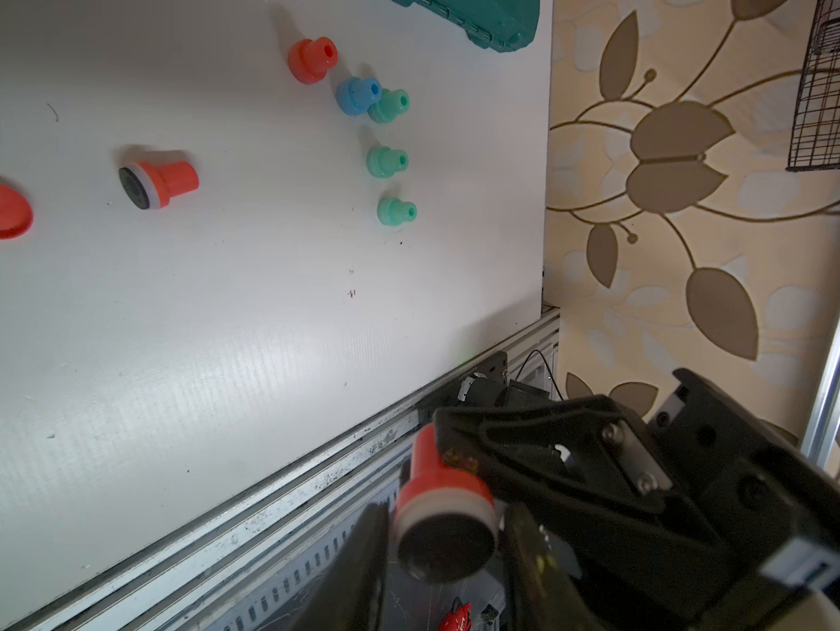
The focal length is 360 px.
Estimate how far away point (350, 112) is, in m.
0.32
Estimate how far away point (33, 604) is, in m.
0.22
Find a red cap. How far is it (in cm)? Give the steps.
Location: (315, 54)
Edges: (294, 76), (330, 40)
Apparent size = sqrt((330 - 294)**2 + (76 - 40)**2) = 51 px
Actual size ~ 4.0 cm
Depth = focal length * actual size / apparent size = 360 * 4.0 / 51 = 28.2 cm
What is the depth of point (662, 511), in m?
0.11
